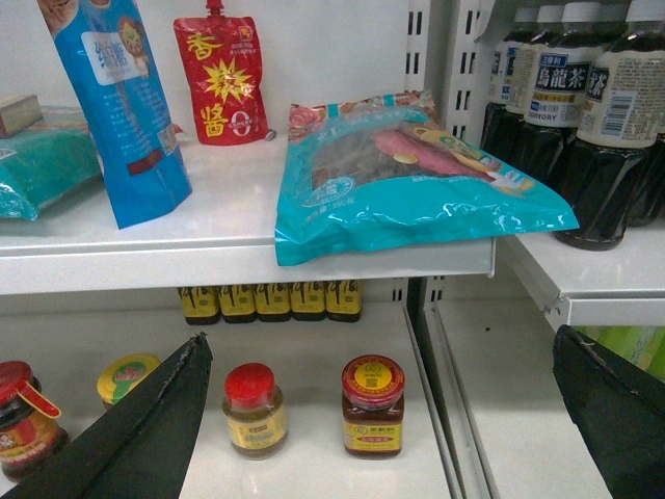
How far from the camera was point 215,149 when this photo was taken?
0.548m

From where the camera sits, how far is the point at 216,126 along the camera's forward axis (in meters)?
0.548

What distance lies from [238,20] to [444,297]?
557 mm

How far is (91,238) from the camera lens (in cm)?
32.3

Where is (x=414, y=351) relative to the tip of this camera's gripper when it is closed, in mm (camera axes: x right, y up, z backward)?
(110, -128, -575)

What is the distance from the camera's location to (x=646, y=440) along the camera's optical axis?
74mm

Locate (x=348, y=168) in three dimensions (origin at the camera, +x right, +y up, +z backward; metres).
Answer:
(0.007, 0.077, -0.359)

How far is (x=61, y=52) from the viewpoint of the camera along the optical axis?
269 millimetres

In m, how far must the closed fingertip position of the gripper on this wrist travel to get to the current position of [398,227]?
0.193

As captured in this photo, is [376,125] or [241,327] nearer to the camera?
[376,125]

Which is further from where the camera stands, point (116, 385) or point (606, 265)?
point (116, 385)

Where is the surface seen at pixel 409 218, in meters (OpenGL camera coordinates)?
(0.047, 0.027, -0.284)

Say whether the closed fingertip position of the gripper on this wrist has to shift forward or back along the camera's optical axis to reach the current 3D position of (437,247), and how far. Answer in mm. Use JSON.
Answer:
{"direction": "forward", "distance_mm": 199}

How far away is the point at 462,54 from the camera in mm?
578

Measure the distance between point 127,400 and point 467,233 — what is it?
24.9cm

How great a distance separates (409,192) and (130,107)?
0.223 m

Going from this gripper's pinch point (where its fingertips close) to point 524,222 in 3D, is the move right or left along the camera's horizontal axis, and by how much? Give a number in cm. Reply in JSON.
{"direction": "right", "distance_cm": 11.6}

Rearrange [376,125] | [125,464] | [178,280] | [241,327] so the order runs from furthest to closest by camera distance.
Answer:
[241,327], [376,125], [178,280], [125,464]

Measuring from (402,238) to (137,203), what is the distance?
0.709 ft

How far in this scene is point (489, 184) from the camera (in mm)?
312

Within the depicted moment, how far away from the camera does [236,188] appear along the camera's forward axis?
16.53 inches

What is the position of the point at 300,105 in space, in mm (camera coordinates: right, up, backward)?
(-57, 220, -597)

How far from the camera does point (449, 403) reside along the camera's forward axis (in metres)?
0.601

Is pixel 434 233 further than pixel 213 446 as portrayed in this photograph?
No

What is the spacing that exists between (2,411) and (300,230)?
0.390m

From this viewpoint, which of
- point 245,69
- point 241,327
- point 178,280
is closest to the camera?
point 178,280

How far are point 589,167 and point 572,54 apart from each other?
0.114 meters
